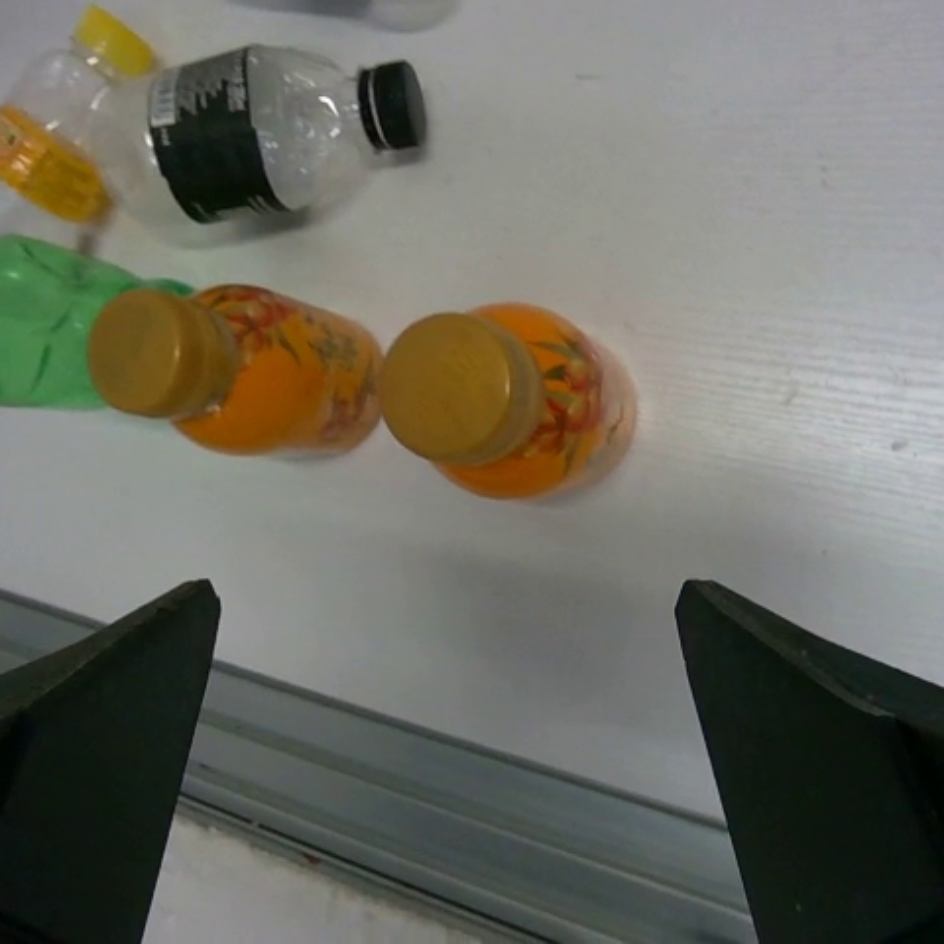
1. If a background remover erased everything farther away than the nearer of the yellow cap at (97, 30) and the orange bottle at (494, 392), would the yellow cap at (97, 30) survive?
no
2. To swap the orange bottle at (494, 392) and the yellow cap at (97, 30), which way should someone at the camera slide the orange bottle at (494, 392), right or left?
left
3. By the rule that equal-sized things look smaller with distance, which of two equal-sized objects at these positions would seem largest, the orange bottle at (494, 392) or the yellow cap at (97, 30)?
the orange bottle
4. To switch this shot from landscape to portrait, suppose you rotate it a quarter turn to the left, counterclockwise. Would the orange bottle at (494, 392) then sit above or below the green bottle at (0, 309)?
above
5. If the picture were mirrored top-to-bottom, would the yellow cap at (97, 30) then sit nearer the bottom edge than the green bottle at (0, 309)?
yes
